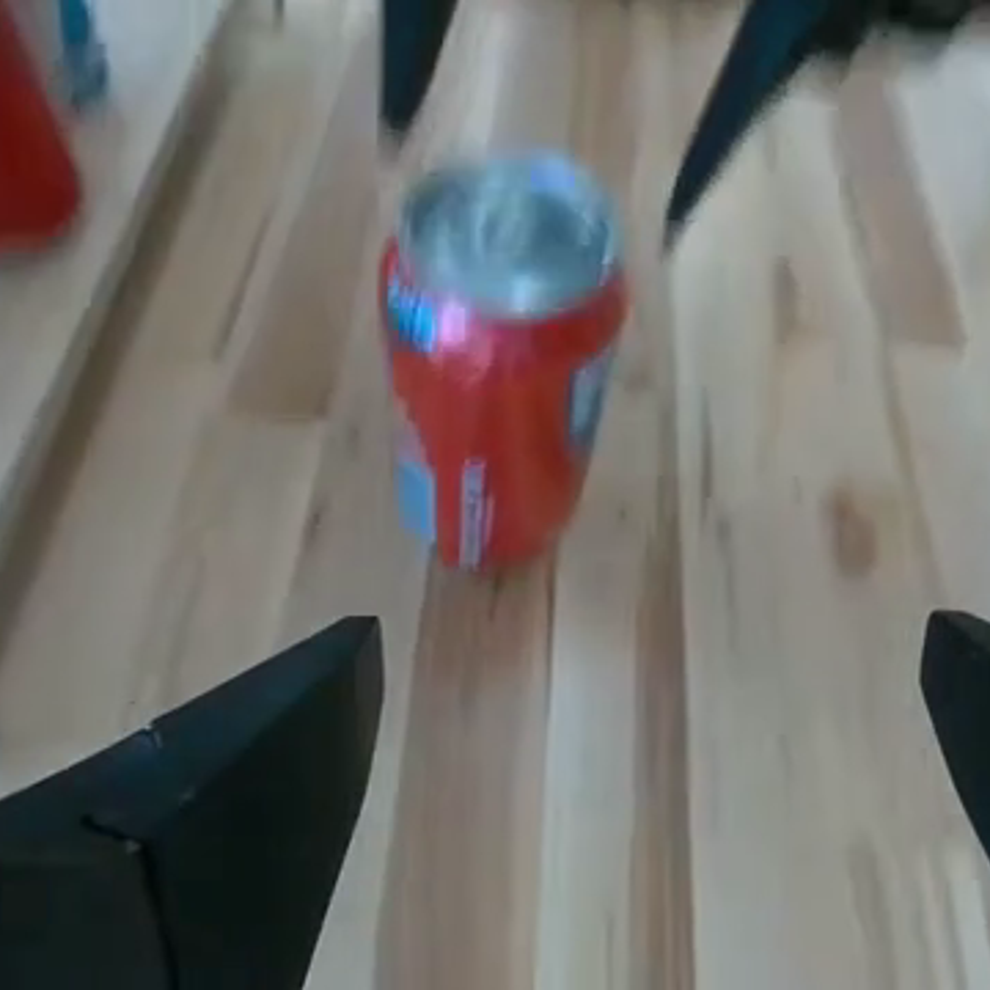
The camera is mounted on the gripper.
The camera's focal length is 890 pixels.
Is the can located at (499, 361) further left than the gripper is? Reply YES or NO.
YES.
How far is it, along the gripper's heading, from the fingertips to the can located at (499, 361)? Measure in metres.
0.113 metres.
